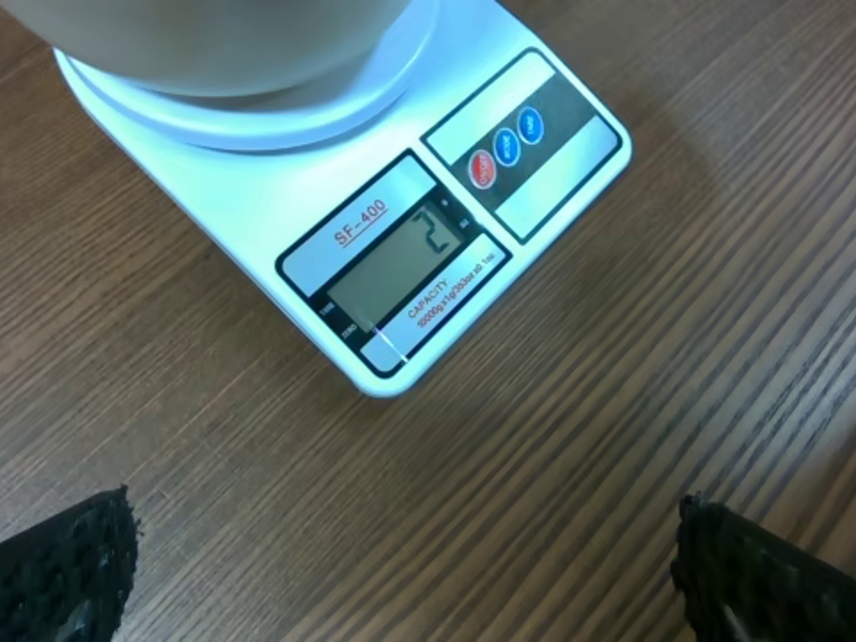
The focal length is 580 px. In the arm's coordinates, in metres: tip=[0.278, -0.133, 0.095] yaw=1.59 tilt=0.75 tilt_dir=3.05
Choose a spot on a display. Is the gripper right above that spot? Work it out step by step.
Display: at (412, 250)
Where the gripper would land: (381, 510)
Gap right in the picture: about 0.008 m
Gap up in the picture: about 0.089 m
Picture right, in the arm's axes = (cos(yaw), sin(yaw)) = (cos(1.59), sin(1.59)) = (-0.019, 1.000)
Picture up, in the arm's axes = (-sin(yaw), cos(yaw)) = (-1.000, -0.019)
Move = gap right * picture right + gap up * picture up = 0.008 * (-0.019, 1.000) + 0.089 * (-1.000, -0.019) = (-0.089, 0.006) m
Target = tip + move = (0.278, -0.133) + (-0.089, 0.006) = (0.189, -0.127) m
Distance to move = sqrt((-0.089)^2 + 0.006^2) = 0.089 m
Lined up (within 0.02 m)? 0.089 >= 0.02, so no
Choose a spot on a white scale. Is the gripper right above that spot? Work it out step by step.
White scale: at (386, 184)
Where the gripper would land: (381, 510)
Gap right in the picture: about -0.003 m
Gap up in the picture: about 0.113 m
Picture right, in the arm's axes = (cos(yaw), sin(yaw)) = (cos(1.59), sin(1.59)) = (-0.019, 1.000)
Picture up, in the arm's axes = (-sin(yaw), cos(yaw)) = (-1.000, -0.019)
Move = gap right * picture right + gap up * picture up = -0.003 * (-0.019, 1.000) + 0.113 * (-1.000, -0.019) = (-0.113, -0.005) m
Target = tip + move = (0.278, -0.133) + (-0.113, -0.005) = (0.165, -0.138) m
Distance to move = sqrt((-0.113)^2 + (-0.005)^2) = 0.113 m
Lined up (within 0.02 m)? 0.113 >= 0.02, so no
